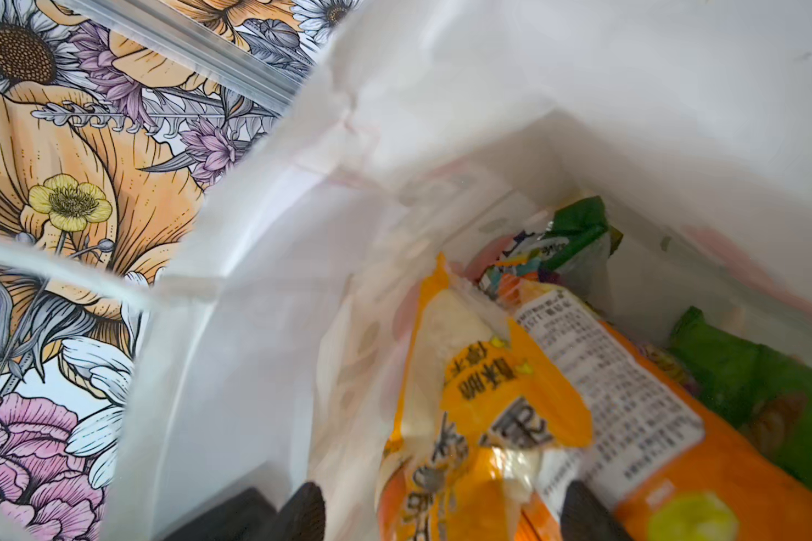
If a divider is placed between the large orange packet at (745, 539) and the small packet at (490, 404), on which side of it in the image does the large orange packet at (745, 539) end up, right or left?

right

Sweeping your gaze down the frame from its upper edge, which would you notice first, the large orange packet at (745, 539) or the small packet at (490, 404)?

the small packet

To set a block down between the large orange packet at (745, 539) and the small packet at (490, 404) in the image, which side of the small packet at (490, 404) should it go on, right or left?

right

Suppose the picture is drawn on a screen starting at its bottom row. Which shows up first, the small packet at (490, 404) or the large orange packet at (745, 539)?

the large orange packet

